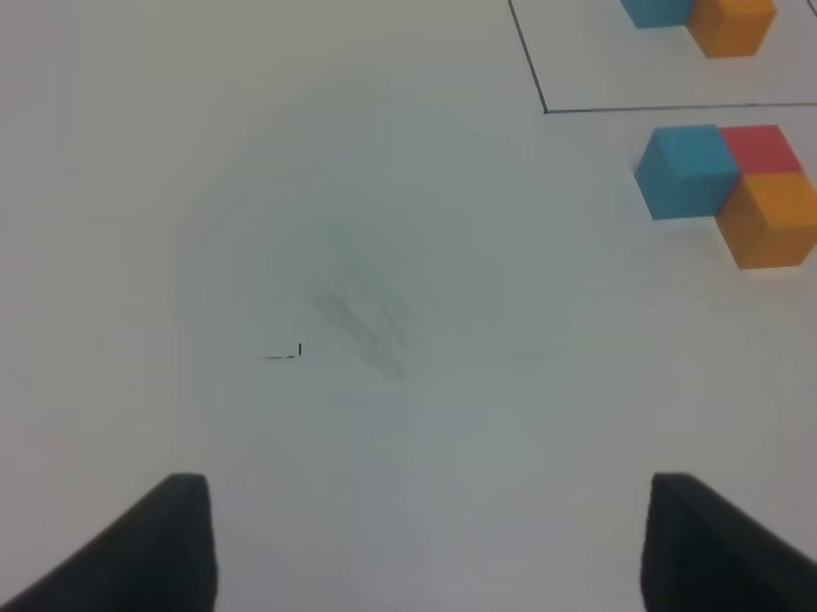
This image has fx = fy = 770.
Estimate the matte cyan-blue cube seen at 687,172's real width, not how big it looks in the image. -> Something like 0.060 m.
For my depth test, please say which of the matte cyan-blue cube seen at 687,172 and the orange cube seen at 728,28 is the farther object. -> The orange cube lies farther out.
